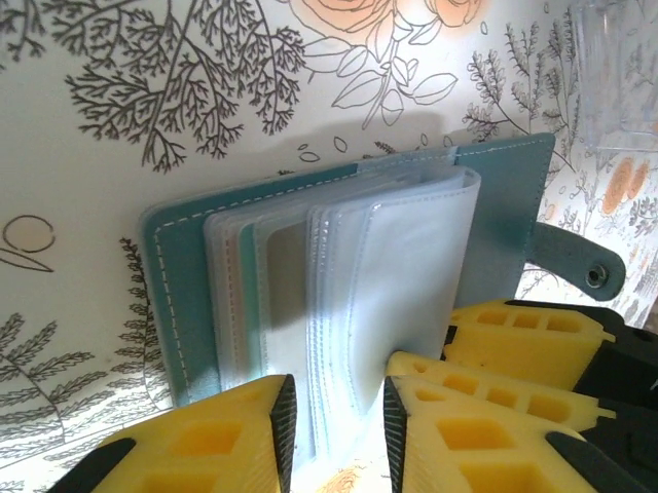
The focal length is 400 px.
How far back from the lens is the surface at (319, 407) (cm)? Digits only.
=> 13.2
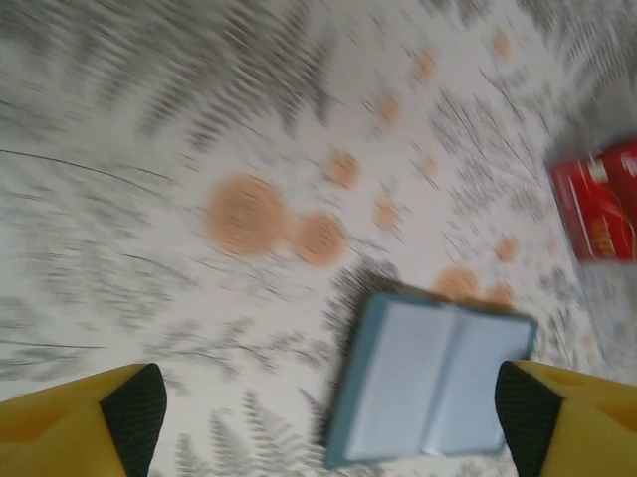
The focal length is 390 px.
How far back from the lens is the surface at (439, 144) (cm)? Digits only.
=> 23.2
